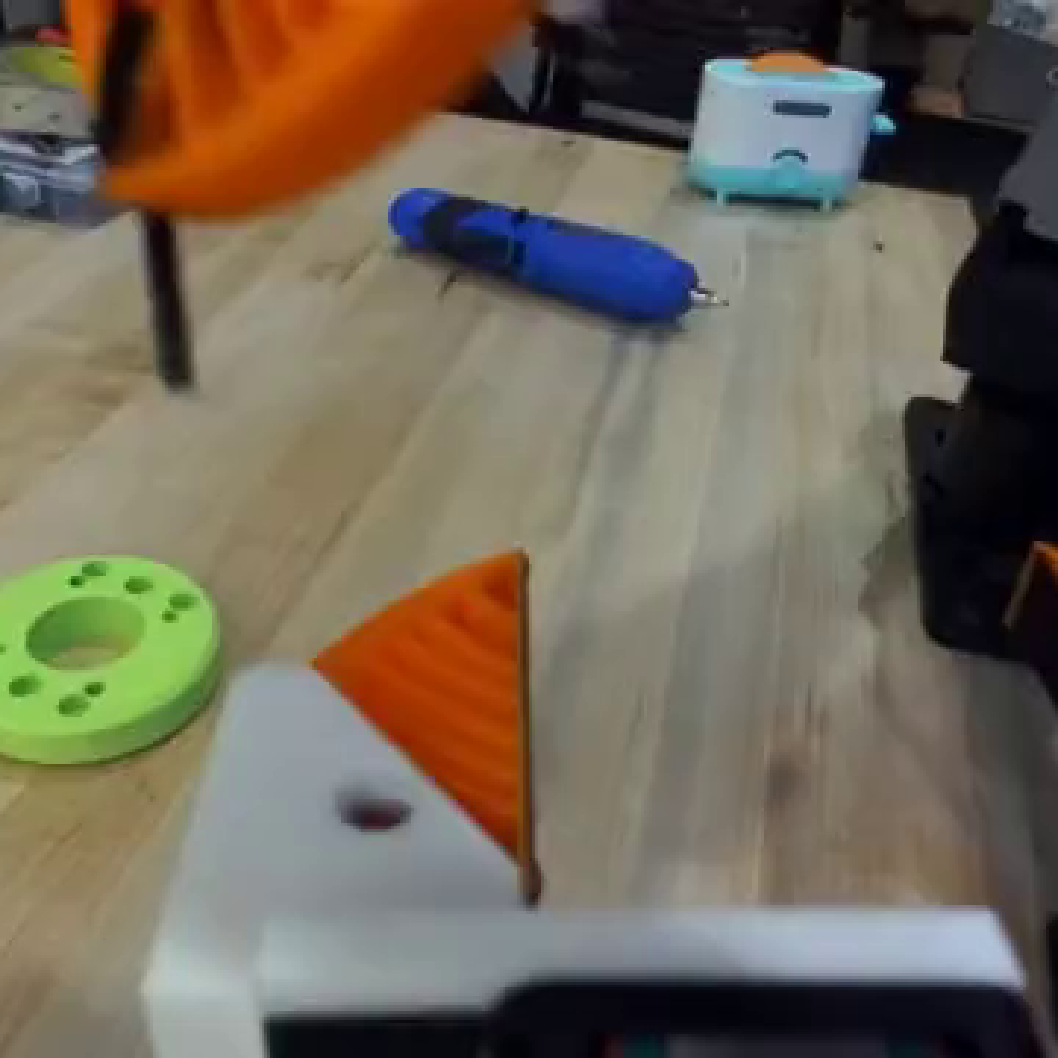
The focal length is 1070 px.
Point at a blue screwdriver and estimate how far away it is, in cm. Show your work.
Location: (603, 268)
Edges: (391, 206), (720, 305)
Size in the image = √((720 - 391)² + (305 - 206)²) = 344 px
Actual size ≈ 21.8 cm
Depth = focal length × actual size / size in the image = 1070 × 21.8 / 344 = 67.8 cm
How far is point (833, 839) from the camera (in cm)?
34.9
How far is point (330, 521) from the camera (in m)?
0.46
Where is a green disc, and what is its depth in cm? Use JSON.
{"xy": [89, 645], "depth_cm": 38.4}
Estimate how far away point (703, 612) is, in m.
0.43
